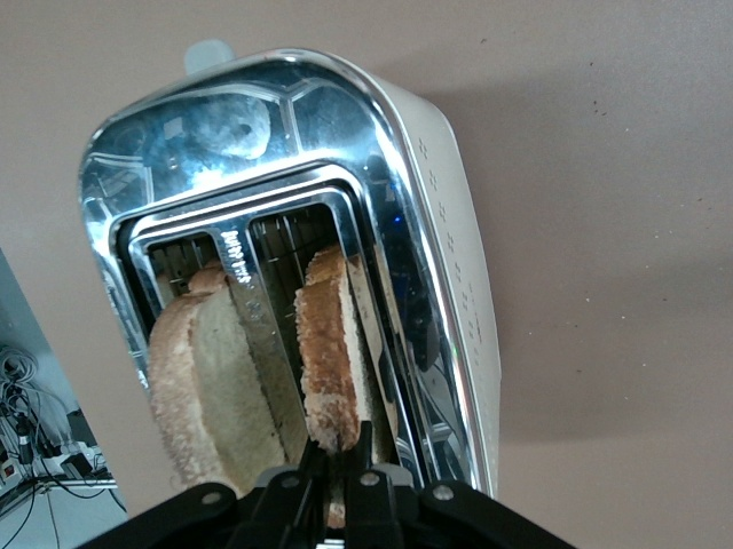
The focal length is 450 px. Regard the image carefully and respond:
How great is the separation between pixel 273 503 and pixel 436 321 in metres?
0.083

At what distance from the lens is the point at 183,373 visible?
154 mm

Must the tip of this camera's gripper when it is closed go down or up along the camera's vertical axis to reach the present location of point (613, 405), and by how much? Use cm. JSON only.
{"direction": "down", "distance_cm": 3.4}

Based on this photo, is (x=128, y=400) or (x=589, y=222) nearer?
(x=589, y=222)

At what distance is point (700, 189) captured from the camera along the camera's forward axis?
0.924 feet

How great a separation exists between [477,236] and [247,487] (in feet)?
0.681

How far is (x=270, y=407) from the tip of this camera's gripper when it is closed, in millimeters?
40

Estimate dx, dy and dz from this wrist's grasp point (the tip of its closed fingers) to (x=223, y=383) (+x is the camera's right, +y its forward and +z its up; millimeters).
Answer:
(-44, 2, 23)

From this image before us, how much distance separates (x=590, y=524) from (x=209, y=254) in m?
0.384

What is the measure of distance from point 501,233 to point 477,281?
0.091m

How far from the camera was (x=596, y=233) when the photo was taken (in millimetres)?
306

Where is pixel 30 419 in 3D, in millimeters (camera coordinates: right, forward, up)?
(-1297, 1680, -534)

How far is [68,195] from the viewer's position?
41.9 cm

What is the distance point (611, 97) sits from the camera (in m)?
0.280

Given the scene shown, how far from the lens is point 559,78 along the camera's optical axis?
28.5cm

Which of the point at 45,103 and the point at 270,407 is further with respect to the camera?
the point at 45,103

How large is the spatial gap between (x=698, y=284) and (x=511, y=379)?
145 mm

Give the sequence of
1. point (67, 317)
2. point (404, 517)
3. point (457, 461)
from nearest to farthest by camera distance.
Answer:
point (404, 517), point (457, 461), point (67, 317)

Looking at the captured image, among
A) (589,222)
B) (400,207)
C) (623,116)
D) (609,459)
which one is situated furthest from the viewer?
(609,459)

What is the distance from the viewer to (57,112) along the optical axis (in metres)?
0.396

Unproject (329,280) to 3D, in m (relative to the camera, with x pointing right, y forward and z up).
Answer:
(-0.014, 0.148, 0.000)

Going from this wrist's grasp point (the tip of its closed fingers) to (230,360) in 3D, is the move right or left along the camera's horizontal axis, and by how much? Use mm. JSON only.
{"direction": "left", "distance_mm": 43}

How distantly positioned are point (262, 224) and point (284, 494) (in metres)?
0.099

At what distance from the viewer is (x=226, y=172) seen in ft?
0.534

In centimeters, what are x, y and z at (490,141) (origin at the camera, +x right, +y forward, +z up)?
(8.4, 30.7, 9.6)

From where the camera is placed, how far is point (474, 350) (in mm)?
195
